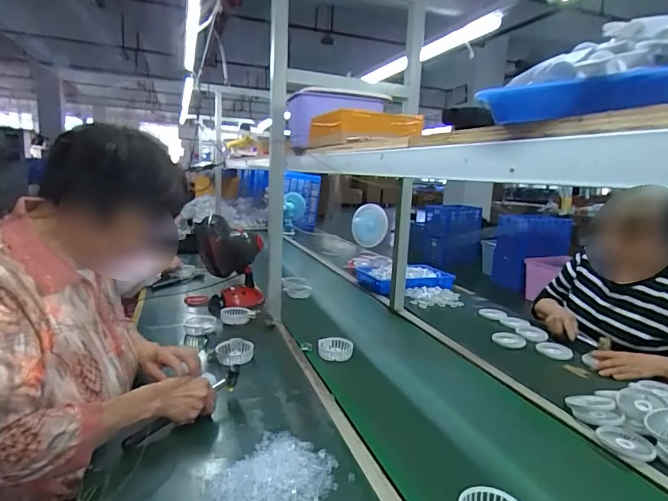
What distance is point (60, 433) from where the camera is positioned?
61.1cm

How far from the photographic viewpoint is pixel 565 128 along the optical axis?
35.6cm

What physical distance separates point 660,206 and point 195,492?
53.20 inches

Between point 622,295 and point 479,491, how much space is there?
1.024 m

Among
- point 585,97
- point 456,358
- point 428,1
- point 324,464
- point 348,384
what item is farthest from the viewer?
point 428,1

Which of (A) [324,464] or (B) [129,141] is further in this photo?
(B) [129,141]

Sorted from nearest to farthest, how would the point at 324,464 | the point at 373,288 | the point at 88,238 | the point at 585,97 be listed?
the point at 585,97, the point at 324,464, the point at 88,238, the point at 373,288

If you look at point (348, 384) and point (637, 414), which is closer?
point (637, 414)

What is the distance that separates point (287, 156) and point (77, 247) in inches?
25.92

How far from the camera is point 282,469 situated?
643mm

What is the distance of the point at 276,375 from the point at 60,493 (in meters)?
0.453

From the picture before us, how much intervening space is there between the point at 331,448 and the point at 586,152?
0.618 metres

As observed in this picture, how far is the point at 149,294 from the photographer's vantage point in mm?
1646

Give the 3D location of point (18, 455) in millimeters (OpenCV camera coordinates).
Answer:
(-434, 282, 581)

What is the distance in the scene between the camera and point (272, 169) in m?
1.460

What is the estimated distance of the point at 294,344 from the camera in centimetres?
119.0

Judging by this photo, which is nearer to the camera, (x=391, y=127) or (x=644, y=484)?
(x=644, y=484)

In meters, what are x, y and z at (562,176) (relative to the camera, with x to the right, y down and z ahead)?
(0.188, -0.061, 0.348)

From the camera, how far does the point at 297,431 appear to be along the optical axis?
0.781 metres

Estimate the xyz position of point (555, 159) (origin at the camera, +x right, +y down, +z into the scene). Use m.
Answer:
(0.186, -0.076, 0.356)

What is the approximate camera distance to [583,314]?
1.408 meters

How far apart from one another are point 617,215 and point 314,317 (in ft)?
3.623

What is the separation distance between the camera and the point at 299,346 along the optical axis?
117.3cm
